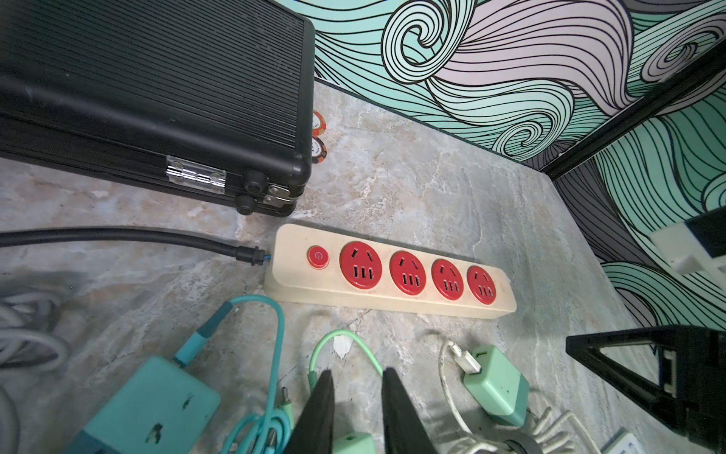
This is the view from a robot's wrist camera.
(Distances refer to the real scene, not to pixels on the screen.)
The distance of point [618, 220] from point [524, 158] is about 21.7 centimeters.
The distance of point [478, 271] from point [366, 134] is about 21.2 centimeters.
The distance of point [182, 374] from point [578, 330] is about 46.4 centimeters.
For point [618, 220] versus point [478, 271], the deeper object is point [618, 220].
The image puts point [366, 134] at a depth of 34.4 centimeters.
